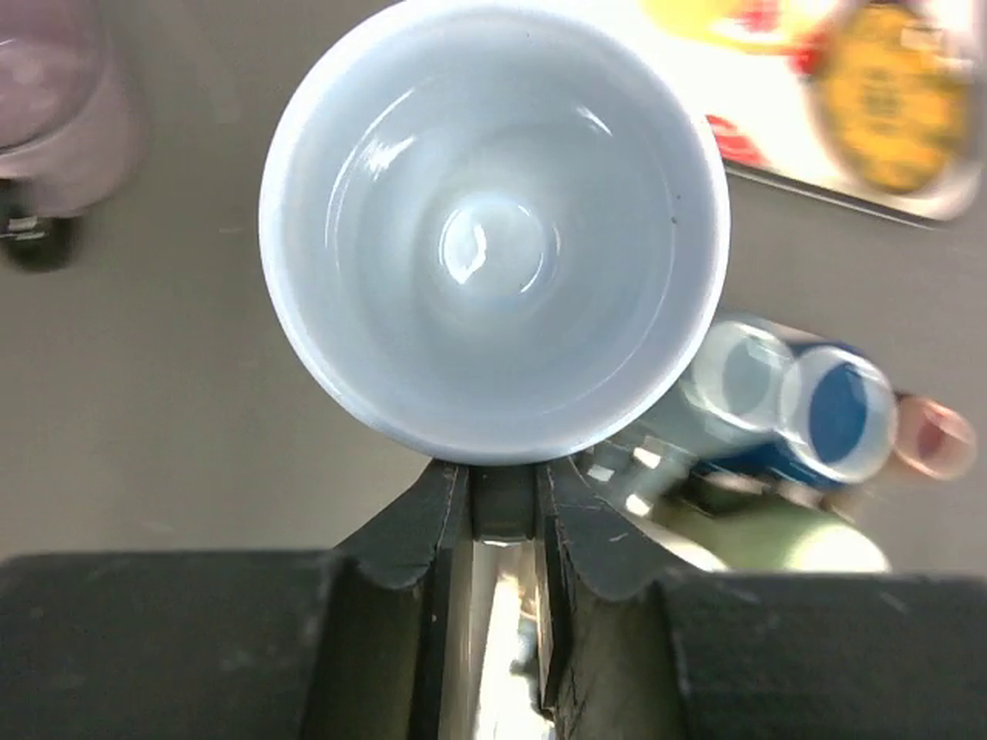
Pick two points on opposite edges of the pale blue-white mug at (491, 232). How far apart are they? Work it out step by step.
Actual size: about 8.7 cm
Endpoints: (259, 232), (728, 232)
Size in the image = 728 - 259 = 469 px
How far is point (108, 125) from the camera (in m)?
0.29
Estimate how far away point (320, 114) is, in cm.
10.8
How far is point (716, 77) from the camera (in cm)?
40.4
